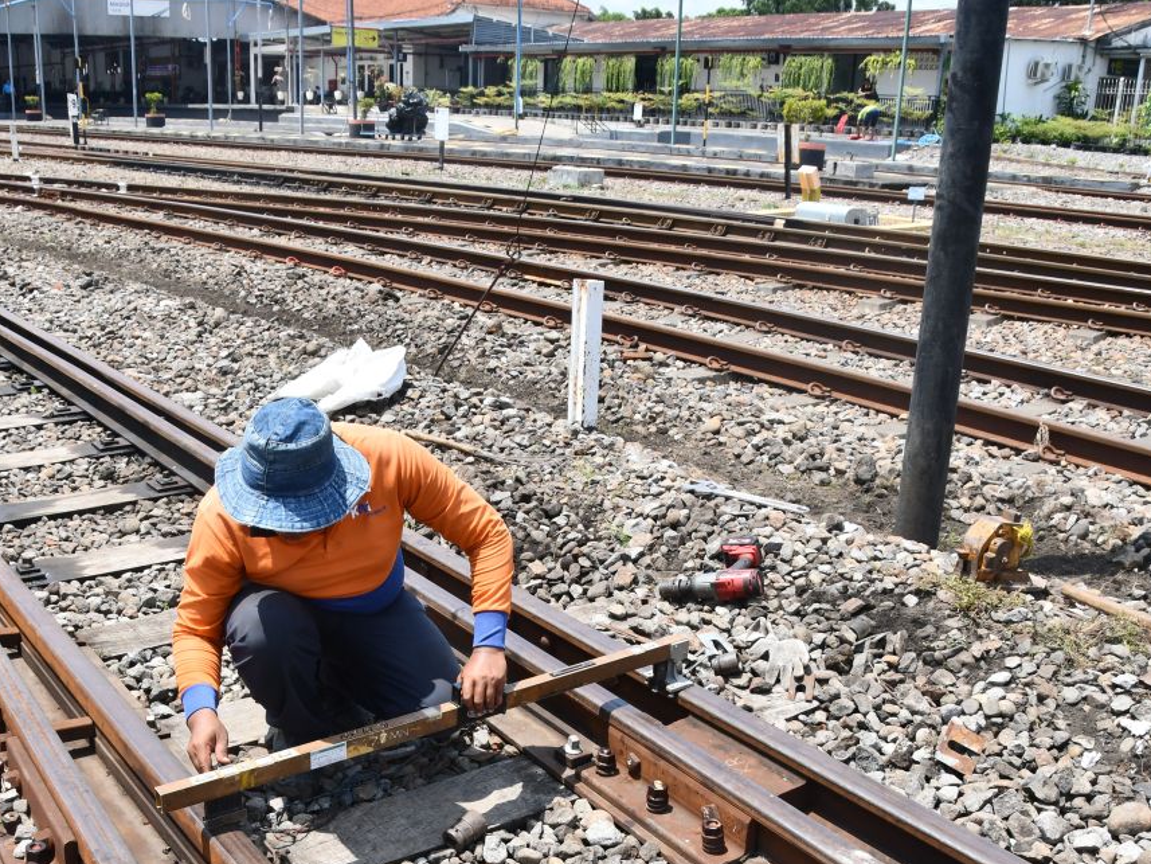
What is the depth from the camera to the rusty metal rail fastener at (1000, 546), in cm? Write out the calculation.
Edge pixels: (957, 549), (1032, 549)
Actual size parallel to the image plane ≈ 29.4 cm
Size in pixels = 1032 − 957 = 75 px
Focal length ≈ 1270 px
Distance from the camera = focal length × actual size / size in pixels = 1270 × 29.4 / 75 = 497.8 cm
